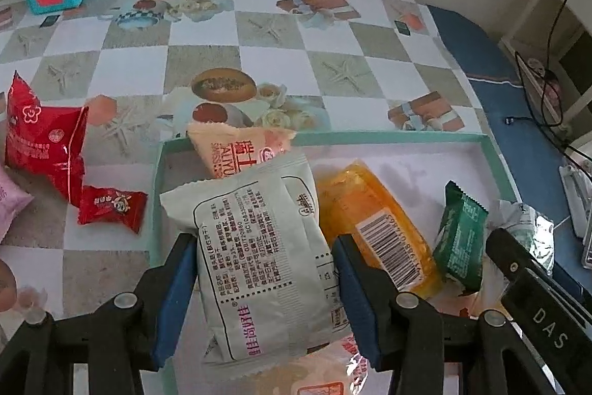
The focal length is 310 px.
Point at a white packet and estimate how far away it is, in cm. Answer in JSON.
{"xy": [268, 320], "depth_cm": 10.0}
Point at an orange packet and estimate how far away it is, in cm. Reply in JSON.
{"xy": [358, 207], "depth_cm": 17.2}
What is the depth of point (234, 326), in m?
0.099
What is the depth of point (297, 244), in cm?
11.1
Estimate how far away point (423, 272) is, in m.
0.156
